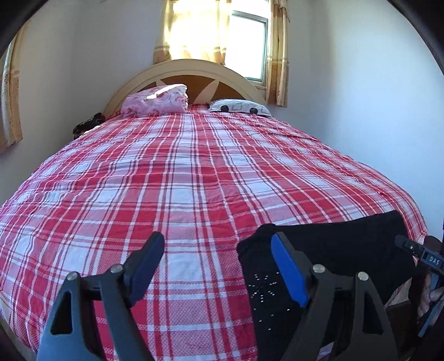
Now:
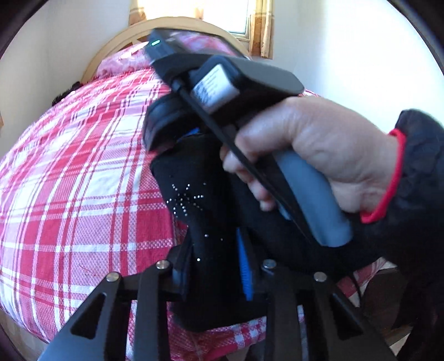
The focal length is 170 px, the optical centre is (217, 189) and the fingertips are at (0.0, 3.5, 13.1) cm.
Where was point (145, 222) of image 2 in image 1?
[236, 305]
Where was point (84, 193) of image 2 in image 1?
[167, 276]
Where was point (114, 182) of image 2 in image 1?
[196, 268]
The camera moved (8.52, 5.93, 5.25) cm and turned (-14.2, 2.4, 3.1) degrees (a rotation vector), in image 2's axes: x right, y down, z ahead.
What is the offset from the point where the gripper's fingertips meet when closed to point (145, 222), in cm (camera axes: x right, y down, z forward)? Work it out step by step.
Same point in image 1: (236, 305)
Lens distortion: too large to triangulate
Estimated depth ≈ 14.1 cm
Right of the camera ≈ -6.4 cm
Down from the camera ≈ 2.9 cm
From the fingertips = (right, down, depth) - fingertips = (-6.4, 2.9, 14.1) - (0.0, 3.5, 13.1) = (-6.4, -0.6, 1.0) cm
Would closing now pinch that exact spot? no
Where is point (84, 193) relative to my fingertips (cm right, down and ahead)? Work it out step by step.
Same point in image 1: (167, 276)
Lens distortion: too large to triangulate
Estimated depth ≈ 15.1 cm
Right of the camera ≈ -15.1 cm
Down from the camera ≈ 0.4 cm
From the fingertips = (right, down, depth) - fingertips = (-15.1, 0.4, 15.1) - (0.0, 3.5, 13.1) = (-15.1, -3.1, 2.0) cm
Would closing now pinch that exact spot? no
